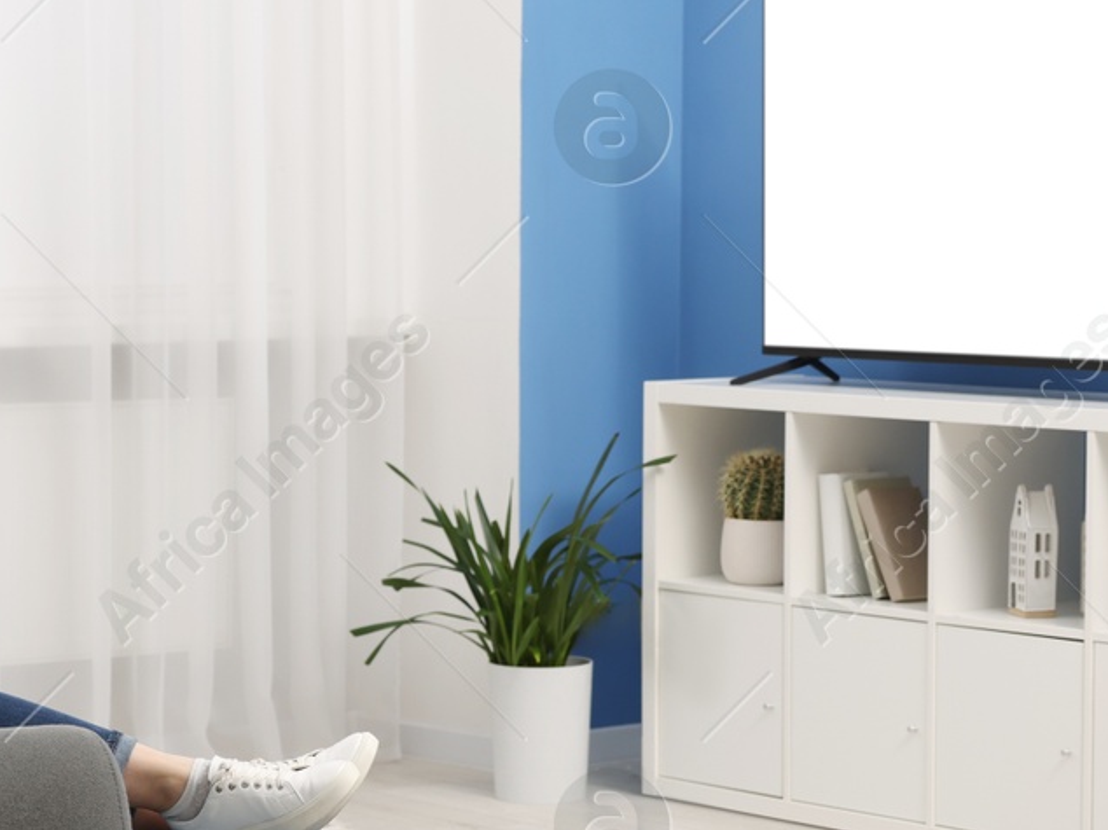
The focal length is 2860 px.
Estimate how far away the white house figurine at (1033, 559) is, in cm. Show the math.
Endpoints: (1033, 488), (1033, 617)
True span ~ 21.9 cm
Span in the image = 617 - 488 = 129 px
Depth = focal length * true span / span in the image = 2860 * 21.9 / 129 = 485.5 cm
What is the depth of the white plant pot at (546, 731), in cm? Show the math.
Endpoints: (540, 666), (540, 804)
True span ~ 25.7 cm
Span in the image = 804 - 666 = 138 px
Depth = focal length * true span / span in the image = 2860 * 25.7 / 138 = 532.6 cm
